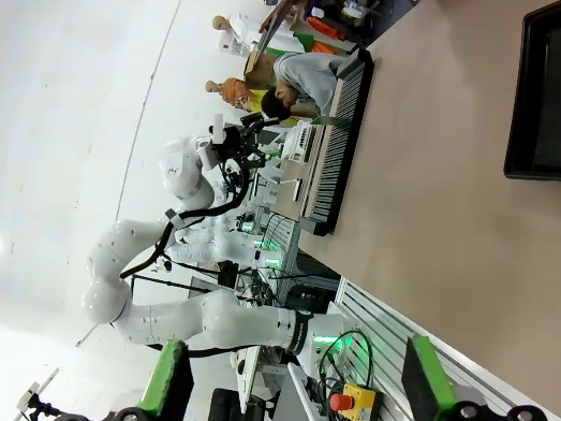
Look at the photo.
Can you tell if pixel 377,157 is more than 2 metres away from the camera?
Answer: no
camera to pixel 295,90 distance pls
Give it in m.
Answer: around 2.574 metres
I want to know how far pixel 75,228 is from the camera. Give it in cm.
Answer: around 501.4 centimetres
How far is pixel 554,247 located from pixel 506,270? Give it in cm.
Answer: around 6.5 centimetres
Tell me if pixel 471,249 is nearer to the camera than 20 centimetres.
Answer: no
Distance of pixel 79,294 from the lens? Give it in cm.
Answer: around 511.6 centimetres
